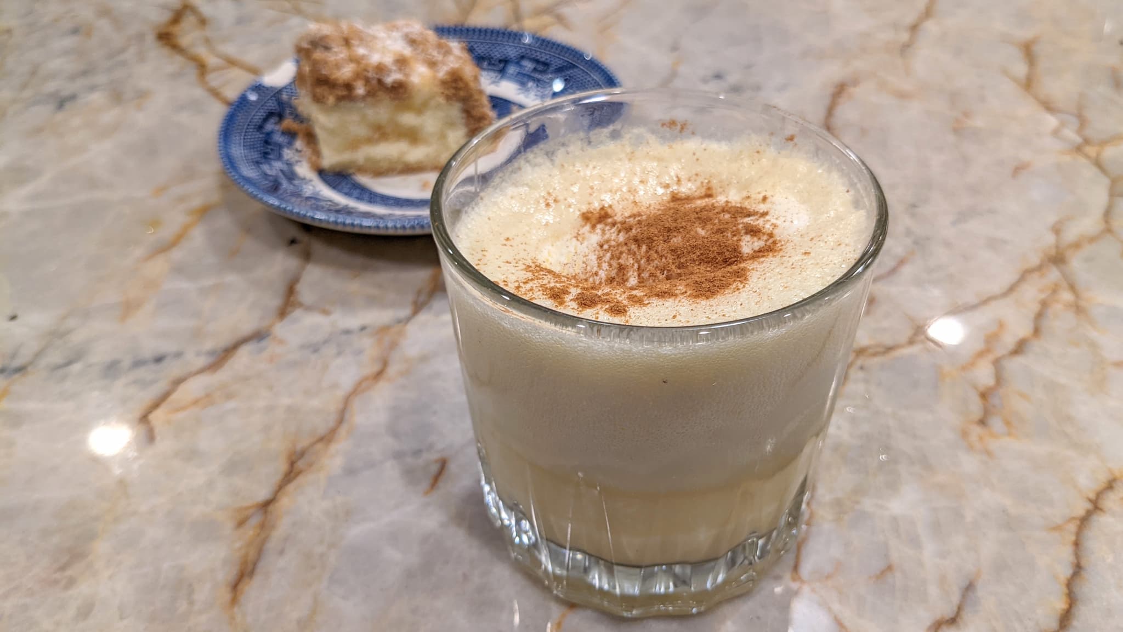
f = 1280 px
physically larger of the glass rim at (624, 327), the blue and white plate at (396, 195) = The blue and white plate.
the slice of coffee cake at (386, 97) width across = 0.07 m.
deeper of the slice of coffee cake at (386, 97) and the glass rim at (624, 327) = The slice of coffee cake.
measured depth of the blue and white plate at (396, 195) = 0.42 m.
